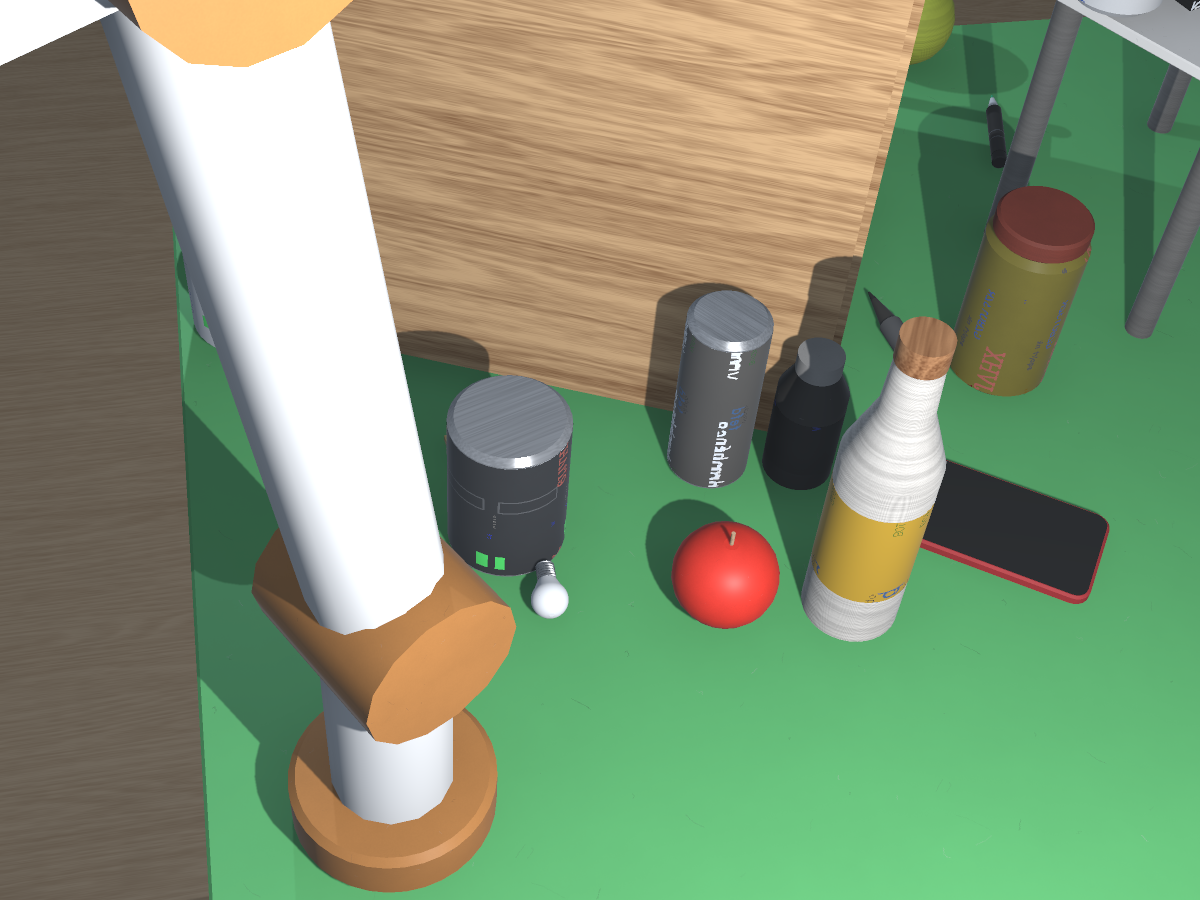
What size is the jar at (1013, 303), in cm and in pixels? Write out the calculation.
Actual size ≈ 14.8 cm
Edge pixels: (981, 391), (1057, 189)
Apparent size = √((1057 - 981)² + (391 - 189)²) = 216 px
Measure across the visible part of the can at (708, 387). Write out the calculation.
Actual size ≈ 5.1 cm
Edge pixels: (677, 381), (759, 397)
Apparent size = √((759 - 677)² + (397 - 381)²) = 84 px
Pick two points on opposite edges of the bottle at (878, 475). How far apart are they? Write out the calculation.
Actual size ≈ 5.9 cm
Edge pixels: (835, 461), (936, 495)
Apparent size = √((936 - 835)² + (495 - 461)²) = 107 px
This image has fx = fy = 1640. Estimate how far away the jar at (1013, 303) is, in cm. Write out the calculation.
Distance = focal length × actual size / apparent size = 1640 × 14.8 / 216 = 112.4 cm
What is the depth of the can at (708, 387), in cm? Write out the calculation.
Distance = focal length × actual size / apparent size = 1640 × 5.1 / 84 = 99.6 cm
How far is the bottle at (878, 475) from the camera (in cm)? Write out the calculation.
Distance = focal length × actual size / apparent size = 1640 × 5.9 / 107 = 90.4 cm
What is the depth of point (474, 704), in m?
0.953
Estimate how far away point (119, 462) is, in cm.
224.0
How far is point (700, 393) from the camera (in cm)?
100.8
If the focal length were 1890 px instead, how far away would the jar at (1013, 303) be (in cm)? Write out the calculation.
Distance = focal length × actual size / apparent size = 1890 × 14.8 / 216 = 129.5 cm
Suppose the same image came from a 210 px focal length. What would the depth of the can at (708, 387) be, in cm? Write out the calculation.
Distance = focal length × actual size / apparent size = 210 × 5.1 / 84 = 12.8 cm
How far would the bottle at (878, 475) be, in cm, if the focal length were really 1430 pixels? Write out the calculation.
Distance = focal length × actual size / apparent size = 1430 × 5.9 / 107 = 78.9 cm
